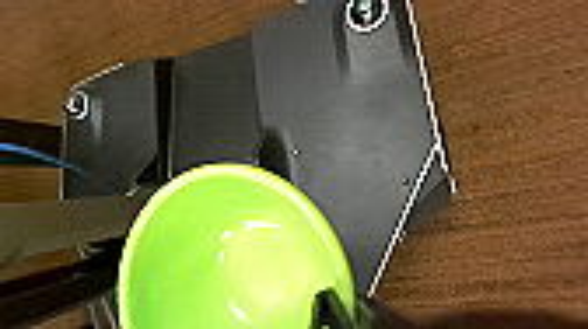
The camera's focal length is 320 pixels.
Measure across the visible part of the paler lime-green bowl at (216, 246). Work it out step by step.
Physical span ≈ 9.9 cm
Edge pixels: (127, 246), (337, 246)
Apparent span = 337 − 127 = 210 px
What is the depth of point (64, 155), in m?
0.605
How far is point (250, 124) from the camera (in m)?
0.499
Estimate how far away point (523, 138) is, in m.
0.589
